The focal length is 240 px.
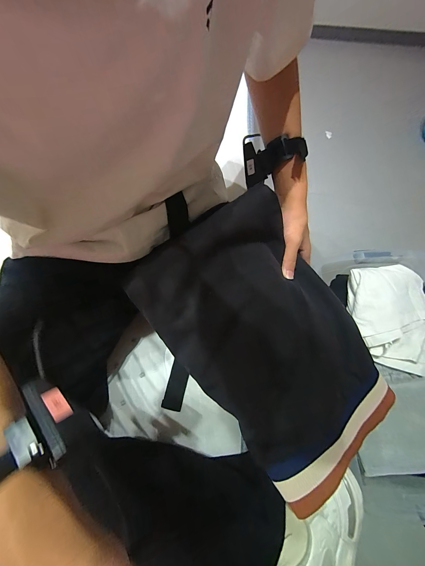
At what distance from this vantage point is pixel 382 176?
1.74 meters

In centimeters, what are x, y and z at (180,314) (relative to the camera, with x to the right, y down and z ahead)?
(-4.1, 4.0, 31.4)

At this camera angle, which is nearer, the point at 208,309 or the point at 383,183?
the point at 208,309

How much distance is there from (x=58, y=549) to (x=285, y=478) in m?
0.27

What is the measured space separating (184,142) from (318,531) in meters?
0.51

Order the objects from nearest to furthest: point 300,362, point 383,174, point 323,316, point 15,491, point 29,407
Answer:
point 15,491
point 29,407
point 300,362
point 323,316
point 383,174

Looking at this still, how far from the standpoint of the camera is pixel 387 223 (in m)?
1.68

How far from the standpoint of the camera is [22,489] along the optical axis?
162mm

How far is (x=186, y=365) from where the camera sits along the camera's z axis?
1.102ft

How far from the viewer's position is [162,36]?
0.527 feet

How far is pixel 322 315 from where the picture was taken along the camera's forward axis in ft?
1.18

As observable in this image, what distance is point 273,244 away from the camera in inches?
14.53

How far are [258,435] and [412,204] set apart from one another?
6.223ft

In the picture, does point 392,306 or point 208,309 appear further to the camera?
point 392,306

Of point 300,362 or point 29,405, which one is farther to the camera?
point 300,362

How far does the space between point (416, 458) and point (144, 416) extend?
0.66 metres

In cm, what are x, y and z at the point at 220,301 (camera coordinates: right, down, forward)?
(1.1, 2.4, 31.9)

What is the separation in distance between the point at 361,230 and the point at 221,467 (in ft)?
6.25

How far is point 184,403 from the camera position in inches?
15.84

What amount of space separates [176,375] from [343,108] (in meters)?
2.37

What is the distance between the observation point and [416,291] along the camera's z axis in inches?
26.28

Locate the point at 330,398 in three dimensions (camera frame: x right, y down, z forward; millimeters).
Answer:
(149, 147, 308)

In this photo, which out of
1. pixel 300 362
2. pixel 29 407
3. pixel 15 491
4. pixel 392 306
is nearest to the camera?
pixel 15 491
